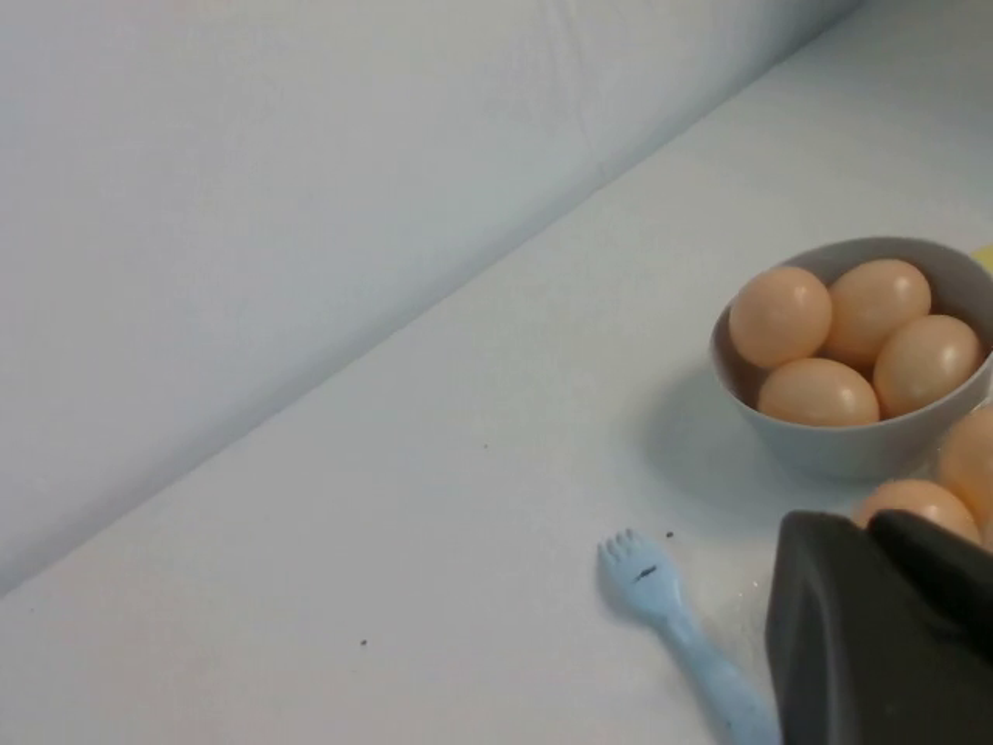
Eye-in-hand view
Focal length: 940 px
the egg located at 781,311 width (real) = 4.5 centimetres
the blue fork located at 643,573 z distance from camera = 41.8 centimetres
